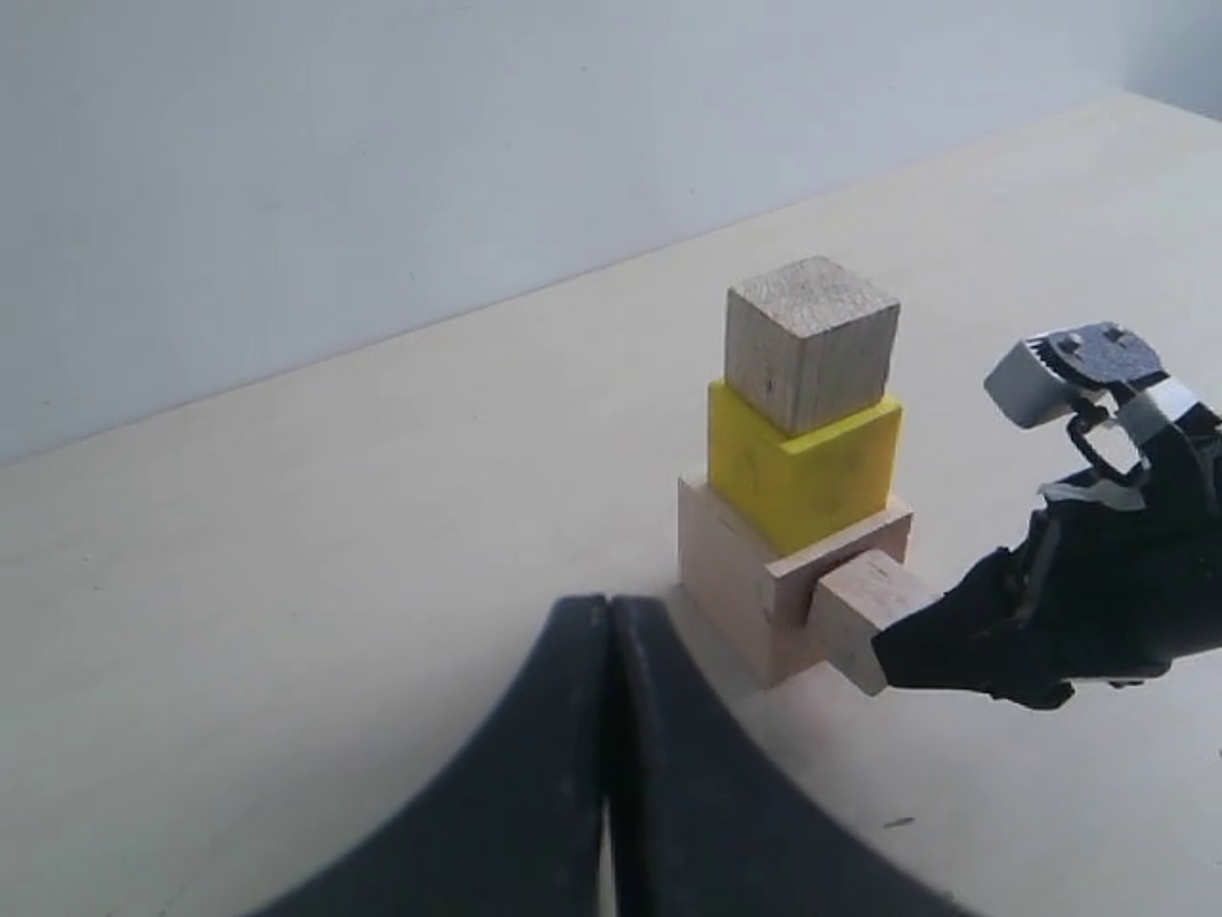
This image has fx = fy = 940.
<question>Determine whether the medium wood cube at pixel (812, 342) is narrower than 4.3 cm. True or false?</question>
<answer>False.</answer>
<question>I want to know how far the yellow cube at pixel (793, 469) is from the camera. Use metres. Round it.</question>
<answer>About 0.35 m.</answer>
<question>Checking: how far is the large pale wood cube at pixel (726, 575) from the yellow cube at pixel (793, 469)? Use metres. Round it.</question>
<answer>About 0.08 m.</answer>
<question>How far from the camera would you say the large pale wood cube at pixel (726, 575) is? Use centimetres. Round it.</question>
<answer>About 42 cm.</answer>
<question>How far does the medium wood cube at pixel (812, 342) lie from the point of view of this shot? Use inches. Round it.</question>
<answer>About 13 in.</answer>
